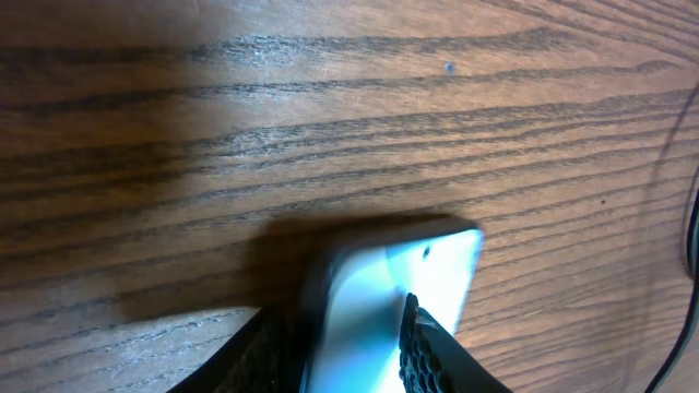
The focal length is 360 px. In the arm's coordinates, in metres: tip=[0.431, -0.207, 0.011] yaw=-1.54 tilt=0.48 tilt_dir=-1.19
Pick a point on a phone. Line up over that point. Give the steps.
Phone: at (416, 260)
Spot straight below the gripper: (346, 322)
Gap right in the image ≈ 0.022 m
Gap up in the image ≈ 0.013 m
Image right, in the arm's axes = (cos(yaw), sin(yaw)) = (cos(-1.54), sin(-1.54)) = (0.031, -1.000)
Image up, in the arm's axes = (-sin(yaw), cos(yaw)) = (1.000, 0.031)
Move = gap right * image right + gap up * image up = 0.022 * (0.031, -1.000) + 0.013 * (1.000, 0.031) = (0.014, -0.022) m
New position = tip + move = (0.431, -0.207) + (0.014, -0.022) = (0.445, -0.229) m
Length of the move = sqrt(0.014^2 + (-0.022)^2) = 0.026 m
Already lined up (within 0.02 m)? 0.026 >= 0.02, so no
